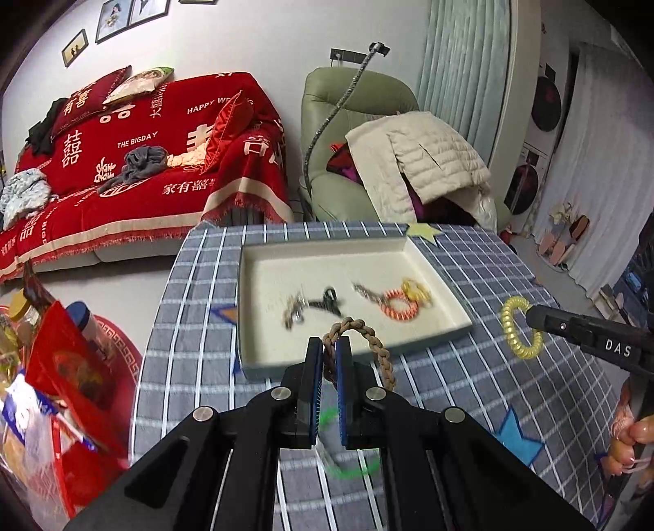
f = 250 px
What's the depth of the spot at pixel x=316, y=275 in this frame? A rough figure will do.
0.38m
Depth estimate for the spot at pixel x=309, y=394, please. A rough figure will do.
0.08m
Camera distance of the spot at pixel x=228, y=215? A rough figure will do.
0.93m
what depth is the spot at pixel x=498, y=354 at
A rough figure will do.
0.29m
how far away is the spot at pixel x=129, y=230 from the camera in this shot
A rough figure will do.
0.83m
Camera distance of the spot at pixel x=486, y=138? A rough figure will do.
1.04m
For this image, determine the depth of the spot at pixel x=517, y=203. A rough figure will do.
1.62m
